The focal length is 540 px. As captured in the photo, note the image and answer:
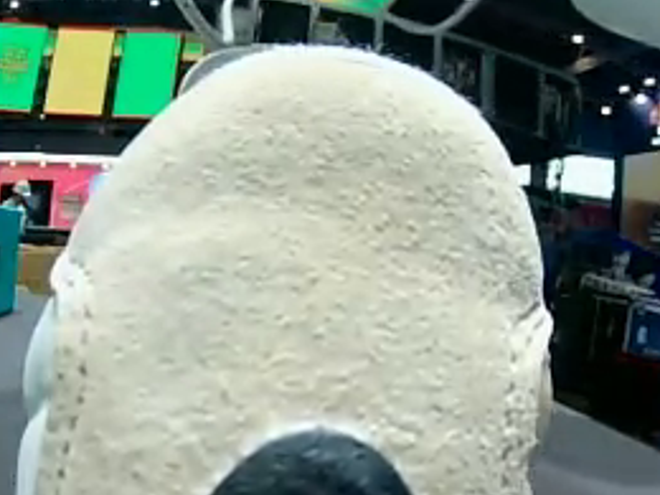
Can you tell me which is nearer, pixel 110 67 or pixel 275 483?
pixel 275 483

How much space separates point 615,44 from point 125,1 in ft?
15.64

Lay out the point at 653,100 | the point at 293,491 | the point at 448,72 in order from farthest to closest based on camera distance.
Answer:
the point at 653,100 → the point at 448,72 → the point at 293,491

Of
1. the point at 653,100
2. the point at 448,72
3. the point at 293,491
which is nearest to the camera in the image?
the point at 293,491

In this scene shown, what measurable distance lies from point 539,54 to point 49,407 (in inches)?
233.20

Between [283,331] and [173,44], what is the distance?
5.45 metres

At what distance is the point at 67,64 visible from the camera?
4.60m

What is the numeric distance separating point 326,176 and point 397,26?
268.5cm

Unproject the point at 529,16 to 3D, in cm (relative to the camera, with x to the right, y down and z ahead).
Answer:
(207.6, -250.9, 501.1)

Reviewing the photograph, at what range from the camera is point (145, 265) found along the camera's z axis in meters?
0.06

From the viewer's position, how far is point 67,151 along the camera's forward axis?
4.60 metres

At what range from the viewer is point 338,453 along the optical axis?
0.05m

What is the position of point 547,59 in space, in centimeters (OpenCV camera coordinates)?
(225.2, -206.2, 509.2)

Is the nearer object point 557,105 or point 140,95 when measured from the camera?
point 557,105

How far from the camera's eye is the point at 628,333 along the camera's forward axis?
402.1 cm

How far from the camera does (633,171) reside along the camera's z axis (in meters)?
4.39

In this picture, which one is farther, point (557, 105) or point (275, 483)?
point (557, 105)

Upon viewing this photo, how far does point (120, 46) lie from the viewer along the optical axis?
15.584 feet

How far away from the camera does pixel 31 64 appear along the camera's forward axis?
451.9 centimetres

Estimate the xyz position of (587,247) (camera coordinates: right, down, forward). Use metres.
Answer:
(2.302, -0.108, 4.457)

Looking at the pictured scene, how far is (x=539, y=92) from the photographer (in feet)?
8.74

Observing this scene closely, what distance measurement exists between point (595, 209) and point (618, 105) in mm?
1099

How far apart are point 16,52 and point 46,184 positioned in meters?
1.49
